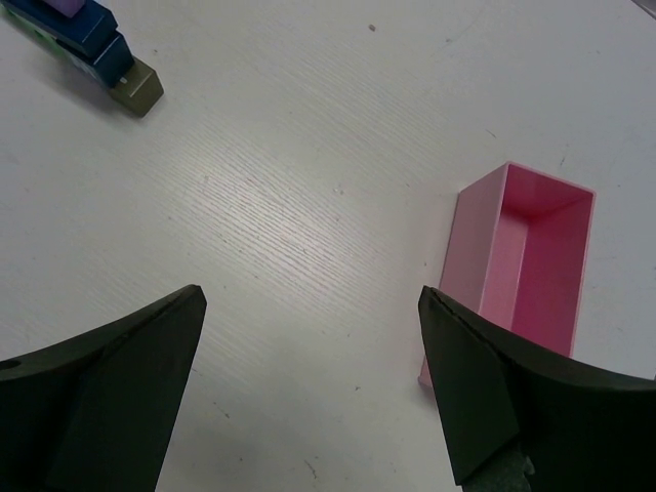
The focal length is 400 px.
Input: Relative to the TCP, is the pink tray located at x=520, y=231 off to the right? Return a boolean.
Output: True
Input: Camera-to-pink tray range? [meters] Just the number.
Output: 0.352
Input: Quick one: lateral offset from the jaws to the blue block located at x=89, y=30? [meters] Just the number. Use signs: + is right.
Output: -0.140
Input: find the forward offset of the blue block located at x=89, y=30 from the fingertips along the gripper's axis
[meters] Just the number.
Output: 0.174
